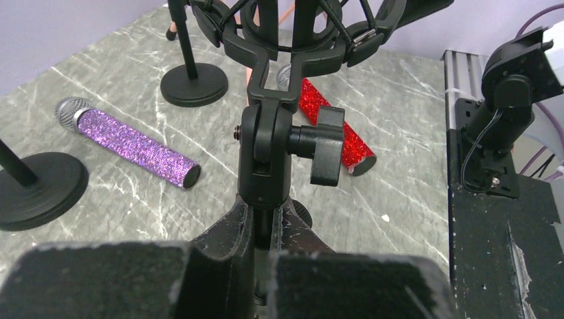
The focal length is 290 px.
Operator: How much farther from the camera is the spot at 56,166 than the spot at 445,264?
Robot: 51 millimeters
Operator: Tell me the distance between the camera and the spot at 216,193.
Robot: 360 millimeters
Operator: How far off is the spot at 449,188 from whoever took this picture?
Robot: 377 millimeters
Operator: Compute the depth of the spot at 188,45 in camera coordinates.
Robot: 447 millimeters
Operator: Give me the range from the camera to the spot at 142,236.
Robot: 318 millimeters
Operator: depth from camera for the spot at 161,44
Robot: 602 millimeters
